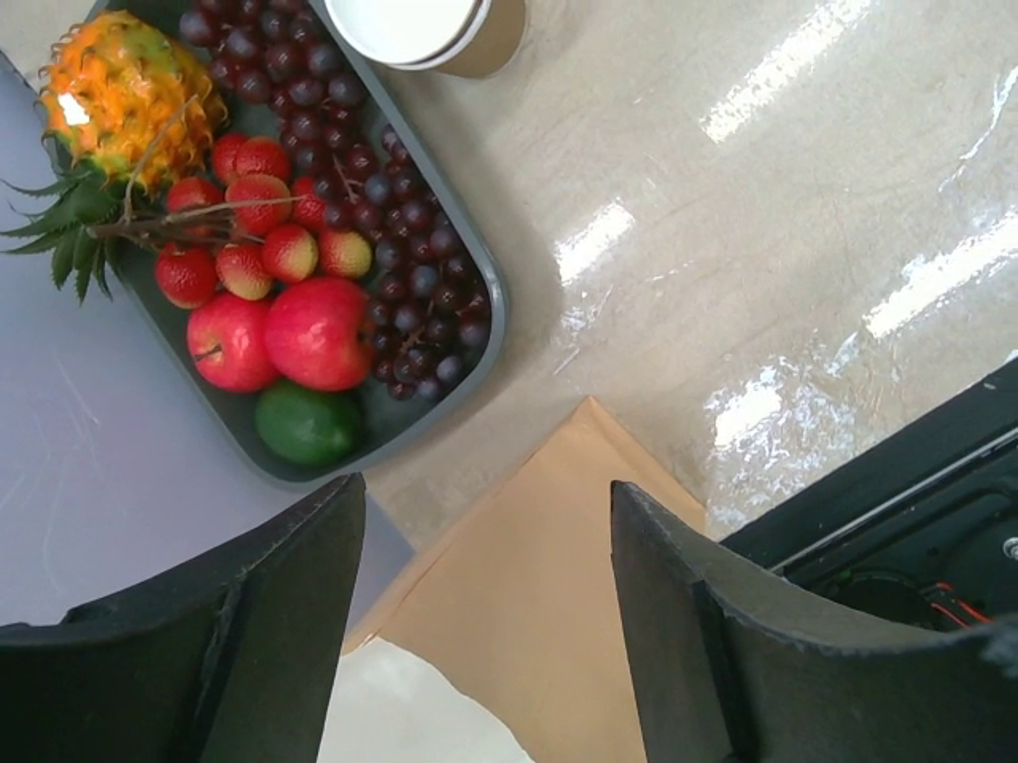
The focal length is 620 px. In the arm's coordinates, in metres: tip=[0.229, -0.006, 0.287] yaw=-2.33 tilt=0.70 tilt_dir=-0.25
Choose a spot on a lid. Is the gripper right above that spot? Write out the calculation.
Lid: at (390, 30)
Spot straight below the gripper: (664, 329)
Gap right in the image ≈ -0.127 m
Gap up in the image ≈ 0.155 m
Image right, in the arm's axes = (cos(yaw), sin(yaw)) = (cos(-2.33), sin(-2.33)) = (-0.688, -0.725)
Image up, in the arm's axes = (-sin(yaw), cos(yaw)) = (0.725, -0.688)
Move = gap right × image right + gap up × image up = -0.127 × (-0.688, -0.725) + 0.155 × (0.725, -0.688) = (0.200, -0.015) m
Goal = tip + move = (0.229, -0.006) + (0.200, -0.015) = (0.429, -0.021) m
Length of the move = √(0.200² + (-0.015)²) = 0.201 m
Lined up (within 0.02 m)? 0.201 ≥ 0.02, so no
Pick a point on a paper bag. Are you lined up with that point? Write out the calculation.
Paper bag: at (506, 604)
Spot straight below the gripper: (664, 329)
Gap right in the image ≈ -0.019 m
Gap up in the image ≈ -0.072 m
Image right, in the arm's axes = (cos(yaw), sin(yaw)) = (cos(-2.33), sin(-2.33)) = (-0.688, -0.725)
Image up, in the arm's axes = (-sin(yaw), cos(yaw)) = (0.725, -0.688)
Move = gap right × image right + gap up × image up = -0.019 × (-0.688, -0.725) + (-0.072) × (0.725, -0.688) = (-0.039, 0.063) m
Goal = tip + move = (0.229, -0.006) + (-0.039, 0.063) = (0.190, 0.057) m
Length of the move = √((-0.039)² + 0.063²) = 0.074 m
Lined up (within 0.02 m)? 0.074 ≥ 0.02, so no
